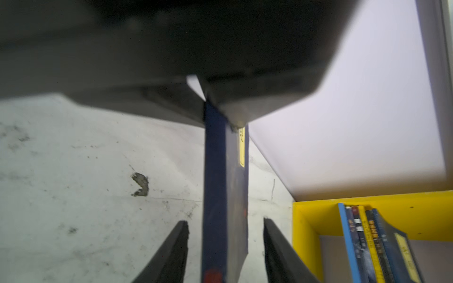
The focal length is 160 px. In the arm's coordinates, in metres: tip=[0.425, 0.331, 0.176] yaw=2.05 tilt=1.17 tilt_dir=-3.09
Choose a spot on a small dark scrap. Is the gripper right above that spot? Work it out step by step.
Small dark scrap: at (140, 179)
Where the gripper would land: (131, 234)
Gap right in the picture ≈ -0.005 m, after correcting for the viewing angle (in raw pixels, the point is right of the landing spot)
Gap up in the picture ≈ 0.060 m
Picture right, in the arm's axes = (cos(yaw), sin(yaw)) = (cos(2.05), sin(2.05)) = (-0.461, 0.887)
Picture up, in the arm's axes = (-sin(yaw), cos(yaw)) = (-0.887, -0.461)
Move = gap right * picture right + gap up * picture up = -0.005 * (-0.461, 0.887) + 0.060 * (-0.887, -0.461) = (-0.051, -0.032) m
Target = tip + move = (0.425, 0.331) + (-0.051, -0.032) = (0.374, 0.299) m
Length of the move = sqrt((-0.051)^2 + (-0.032)^2) = 0.060 m
Lined up (within 0.02 m)? 0.060 >= 0.02, so no
